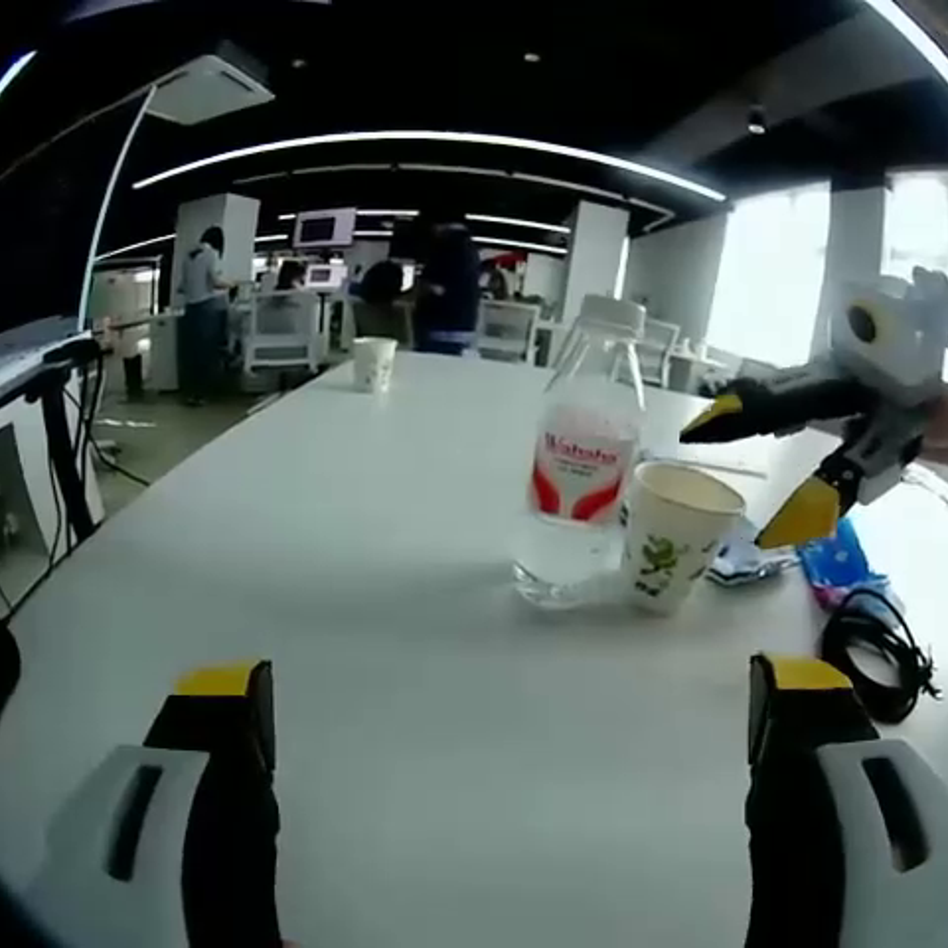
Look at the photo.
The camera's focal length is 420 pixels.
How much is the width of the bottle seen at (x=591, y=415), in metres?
0.049 metres

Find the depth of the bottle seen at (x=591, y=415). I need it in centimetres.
19.3 centimetres

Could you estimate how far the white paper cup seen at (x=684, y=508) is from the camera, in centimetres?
21.2 centimetres

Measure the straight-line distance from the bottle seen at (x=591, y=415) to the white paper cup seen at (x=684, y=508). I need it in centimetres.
7.6 centimetres

